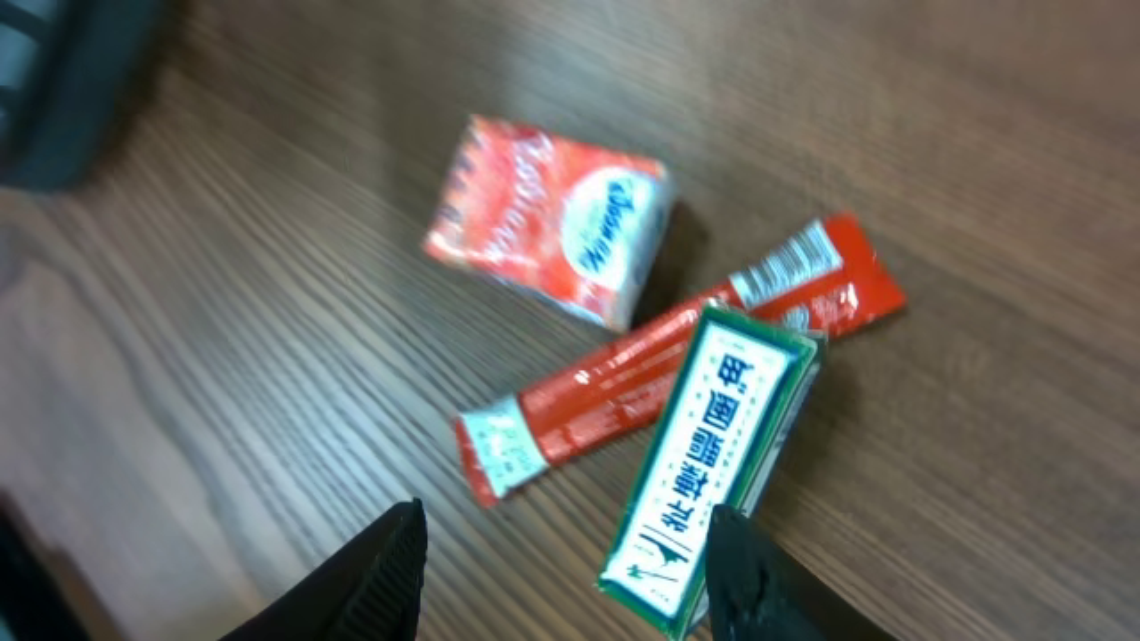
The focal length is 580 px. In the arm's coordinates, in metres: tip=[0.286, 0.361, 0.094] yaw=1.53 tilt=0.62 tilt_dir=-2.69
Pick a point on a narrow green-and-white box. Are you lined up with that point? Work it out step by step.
Narrow green-and-white box: at (750, 367)
Going straight down, the gripper lands at: (648, 466)
Gap right in the image ≈ 0.029 m
Gap up in the image ≈ 0.028 m
Image right, in the arm's axes = (cos(yaw), sin(yaw)) = (cos(1.53), sin(1.53)) = (0.041, 0.999)
Image up, in the arm's axes = (-sin(yaw), cos(yaw)) = (-0.999, 0.041)
Move = gap right × image right + gap up × image up = 0.029 × (0.041, 0.999) + 0.028 × (-0.999, 0.041) = (-0.027, 0.030) m
Target = tip + move = (0.286, 0.361) + (-0.027, 0.030) = (0.259, 0.391) m
Length of the move = √((-0.027)² + 0.030²) = 0.040 m
Lined up (within 0.02 m)? 0.040 ≥ 0.02, so no
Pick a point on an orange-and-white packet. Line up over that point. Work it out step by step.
Orange-and-white packet: at (822, 287)
Going straight down, the gripper lands at: (648, 466)
Gap right in the image ≈ 0.050 m
Gap up in the image ≈ 0.054 m
Image right, in the arm's axes = (cos(yaw), sin(yaw)) = (cos(1.53), sin(1.53)) = (0.041, 0.999)
Image up, in the arm's axes = (-sin(yaw), cos(yaw)) = (-0.999, 0.041)
Move = gap right × image right + gap up × image up = 0.050 × (0.041, 0.999) + 0.054 × (-0.999, 0.041) = (-0.052, 0.052) m
Target = tip + move = (0.286, 0.361) + (-0.052, 0.052) = (0.234, 0.413) m
Length of the move = √((-0.052)² + 0.052²) = 0.074 m
Lined up before moving (within 0.02 m)? 0.074 ≥ 0.02, so no
